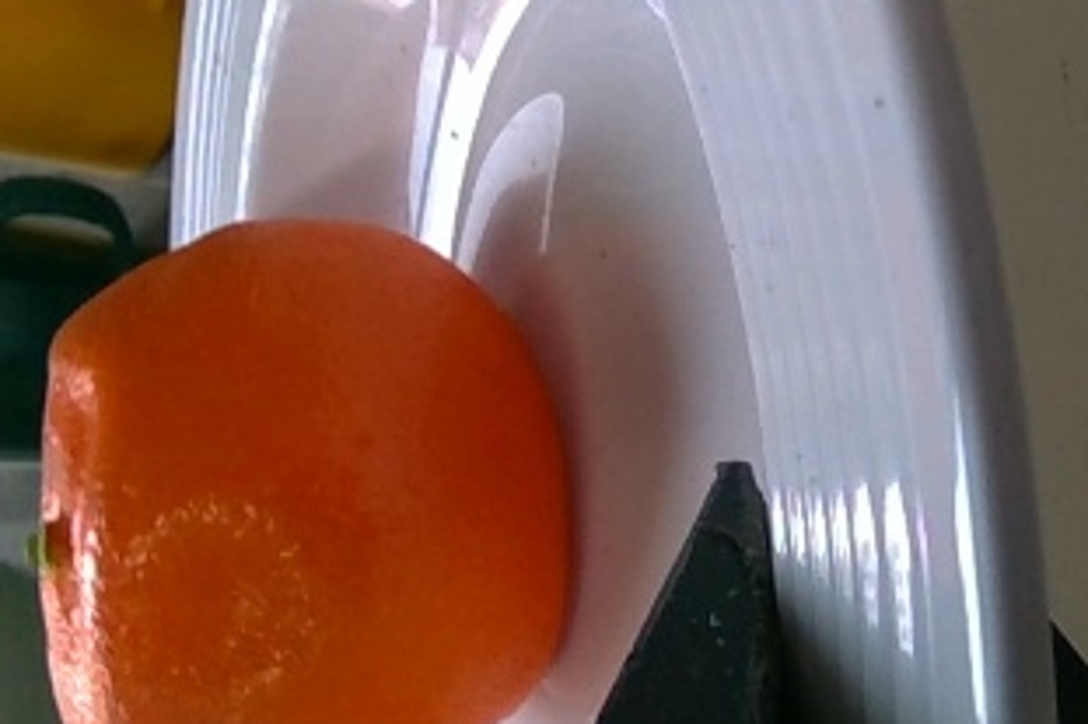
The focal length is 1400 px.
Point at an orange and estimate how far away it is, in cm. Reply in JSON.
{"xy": [306, 540], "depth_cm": 13.9}
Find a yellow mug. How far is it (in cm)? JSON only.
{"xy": [33, 33], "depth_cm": 38.1}
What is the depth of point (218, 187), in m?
0.22
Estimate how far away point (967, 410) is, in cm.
6.1
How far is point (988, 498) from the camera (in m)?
0.06
